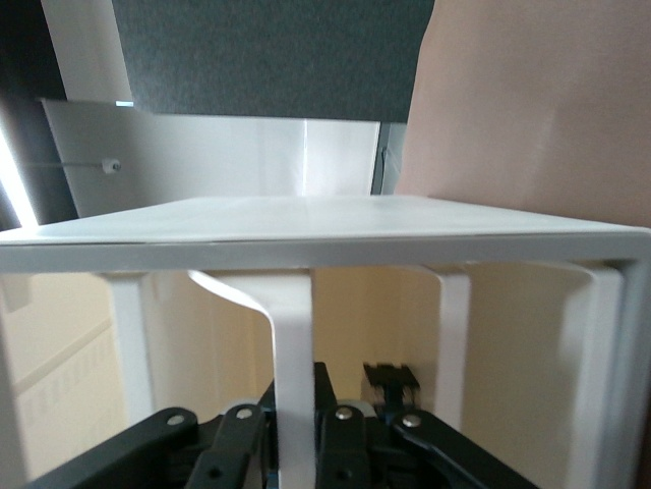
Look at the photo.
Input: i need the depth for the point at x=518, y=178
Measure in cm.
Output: 28.7 cm
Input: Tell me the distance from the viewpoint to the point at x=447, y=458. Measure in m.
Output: 0.097 m
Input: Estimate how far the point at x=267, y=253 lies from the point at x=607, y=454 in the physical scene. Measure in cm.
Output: 18.1 cm
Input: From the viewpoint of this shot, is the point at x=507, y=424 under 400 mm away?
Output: yes
